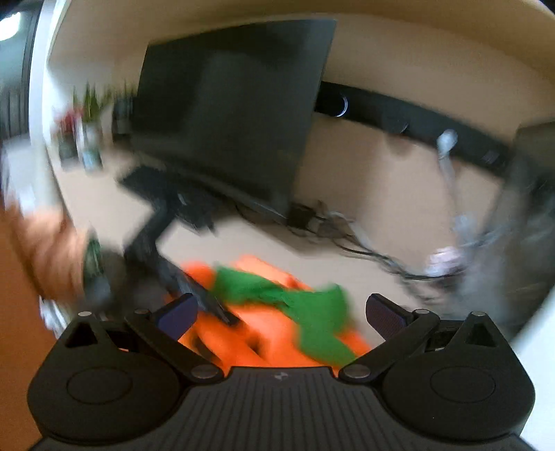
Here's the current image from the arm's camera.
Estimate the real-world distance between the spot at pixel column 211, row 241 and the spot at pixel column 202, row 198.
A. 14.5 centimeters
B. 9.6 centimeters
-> A
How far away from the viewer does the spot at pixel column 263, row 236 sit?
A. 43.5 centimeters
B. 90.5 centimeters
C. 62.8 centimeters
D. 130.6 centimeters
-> C
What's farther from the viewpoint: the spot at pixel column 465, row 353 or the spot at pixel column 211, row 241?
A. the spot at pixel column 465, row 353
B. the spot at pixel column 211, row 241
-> B
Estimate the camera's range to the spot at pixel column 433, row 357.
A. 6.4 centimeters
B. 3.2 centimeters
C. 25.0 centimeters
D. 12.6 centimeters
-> A
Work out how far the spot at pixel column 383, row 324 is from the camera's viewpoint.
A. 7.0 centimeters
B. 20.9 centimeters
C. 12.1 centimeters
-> C
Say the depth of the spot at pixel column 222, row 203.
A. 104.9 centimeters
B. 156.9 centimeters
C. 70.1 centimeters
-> C
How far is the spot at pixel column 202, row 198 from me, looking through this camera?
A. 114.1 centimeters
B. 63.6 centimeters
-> B
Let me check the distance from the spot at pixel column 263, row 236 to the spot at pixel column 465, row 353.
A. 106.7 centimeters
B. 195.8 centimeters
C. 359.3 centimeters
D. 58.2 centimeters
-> D
